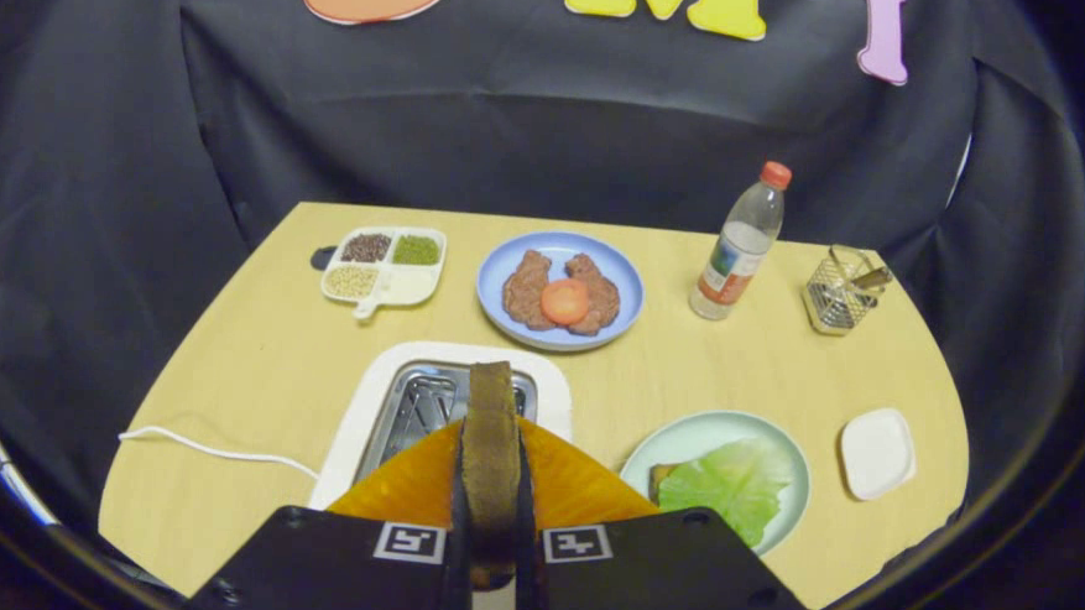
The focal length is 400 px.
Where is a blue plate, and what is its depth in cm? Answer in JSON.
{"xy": [558, 245], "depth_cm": 55.6}
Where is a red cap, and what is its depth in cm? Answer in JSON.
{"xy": [772, 175], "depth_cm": 33.6}
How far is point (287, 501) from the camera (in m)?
0.245
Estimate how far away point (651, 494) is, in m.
0.264
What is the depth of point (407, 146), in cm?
68.6
